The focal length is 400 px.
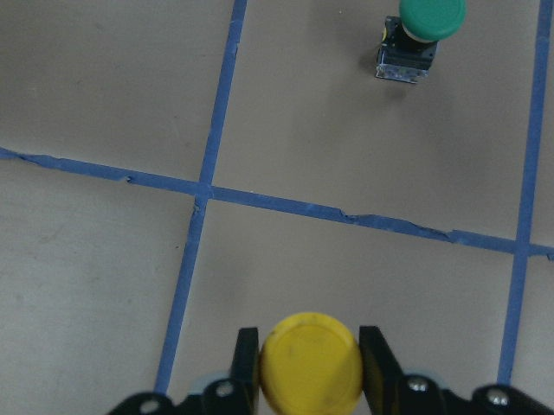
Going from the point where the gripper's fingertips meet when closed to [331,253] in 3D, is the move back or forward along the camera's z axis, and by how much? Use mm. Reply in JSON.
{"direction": "forward", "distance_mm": 135}

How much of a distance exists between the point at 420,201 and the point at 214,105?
17.0 centimetres

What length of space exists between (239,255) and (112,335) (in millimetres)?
110

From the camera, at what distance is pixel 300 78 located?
307 millimetres

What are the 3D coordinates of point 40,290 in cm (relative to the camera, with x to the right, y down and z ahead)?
(-17.9, 6.2, 30.1)

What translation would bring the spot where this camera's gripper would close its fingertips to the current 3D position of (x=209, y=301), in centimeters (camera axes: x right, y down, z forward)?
(-6.3, 1.1, 13.6)

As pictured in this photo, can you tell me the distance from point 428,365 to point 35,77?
368 millimetres

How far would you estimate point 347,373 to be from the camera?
0.468 feet

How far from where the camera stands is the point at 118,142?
30.8cm

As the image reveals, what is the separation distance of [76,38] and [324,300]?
0.28 metres

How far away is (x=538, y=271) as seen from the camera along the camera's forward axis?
28.9 cm

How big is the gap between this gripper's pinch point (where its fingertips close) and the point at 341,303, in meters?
0.14

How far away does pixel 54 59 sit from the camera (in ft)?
1.04

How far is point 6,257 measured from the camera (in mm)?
304

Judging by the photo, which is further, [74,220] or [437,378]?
[74,220]

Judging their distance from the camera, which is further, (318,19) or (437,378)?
(318,19)

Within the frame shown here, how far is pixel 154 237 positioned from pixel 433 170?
0.699 feet

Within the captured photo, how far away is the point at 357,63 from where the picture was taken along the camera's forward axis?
30.7 centimetres

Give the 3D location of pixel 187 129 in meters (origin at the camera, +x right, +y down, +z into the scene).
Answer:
(-0.070, -0.060, 0.307)

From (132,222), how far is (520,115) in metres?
0.30

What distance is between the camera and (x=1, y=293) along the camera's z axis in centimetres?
30.2

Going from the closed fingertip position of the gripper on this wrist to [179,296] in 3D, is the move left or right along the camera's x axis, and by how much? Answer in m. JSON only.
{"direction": "left", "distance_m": 0.085}

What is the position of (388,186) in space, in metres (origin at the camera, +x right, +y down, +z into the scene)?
(0.081, -0.016, 0.298)

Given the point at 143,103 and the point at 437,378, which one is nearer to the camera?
the point at 437,378

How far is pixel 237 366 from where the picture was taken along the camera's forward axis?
12.9 centimetres
